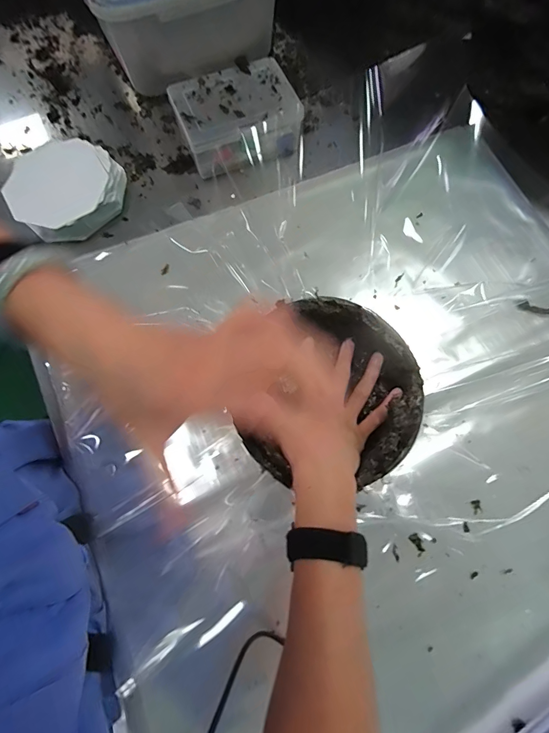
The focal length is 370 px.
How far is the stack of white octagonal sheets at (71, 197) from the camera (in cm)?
55.8
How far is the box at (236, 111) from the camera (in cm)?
58.7
